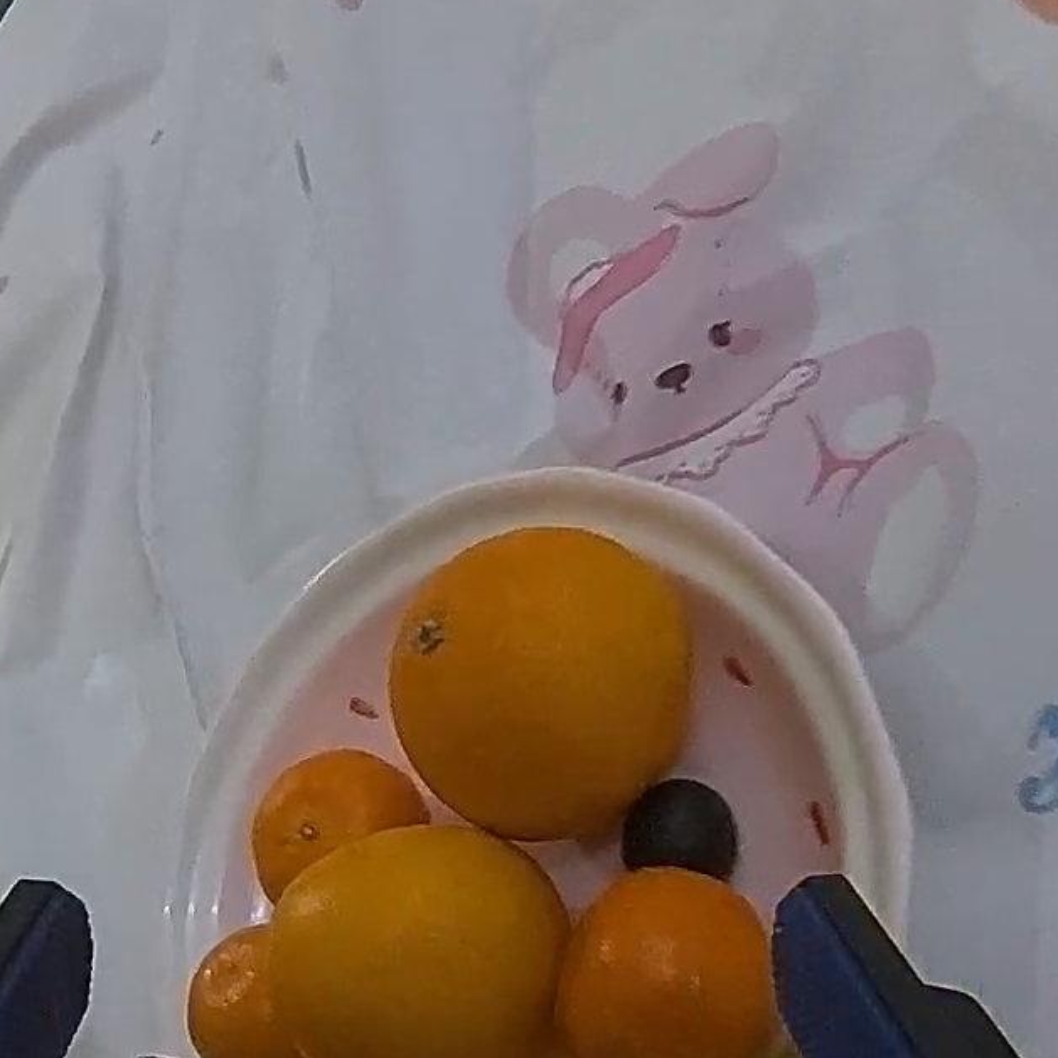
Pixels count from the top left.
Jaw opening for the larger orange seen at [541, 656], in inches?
2.3
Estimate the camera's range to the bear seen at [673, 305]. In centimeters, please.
23.7
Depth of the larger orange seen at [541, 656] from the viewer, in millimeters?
191
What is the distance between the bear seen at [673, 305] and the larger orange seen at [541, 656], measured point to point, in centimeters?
10.1
